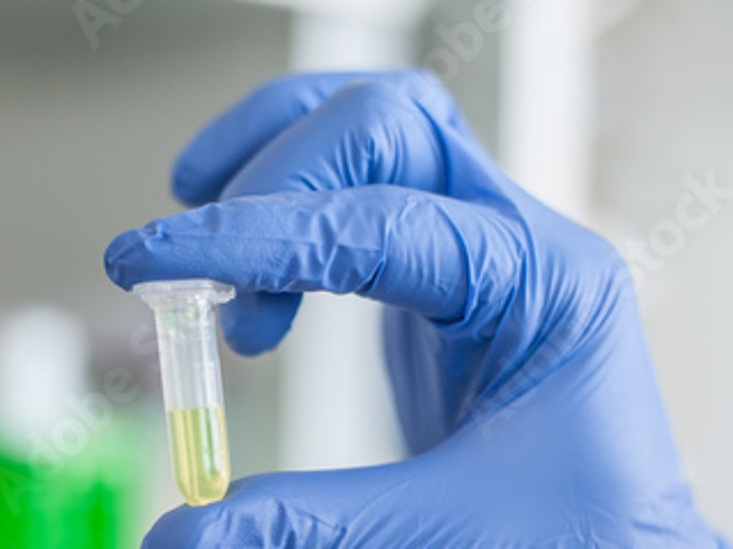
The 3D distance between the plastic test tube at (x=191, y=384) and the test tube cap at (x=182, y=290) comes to 1.7 centimetres.
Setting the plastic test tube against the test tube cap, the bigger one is the plastic test tube.
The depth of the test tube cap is 27.1 centimetres.
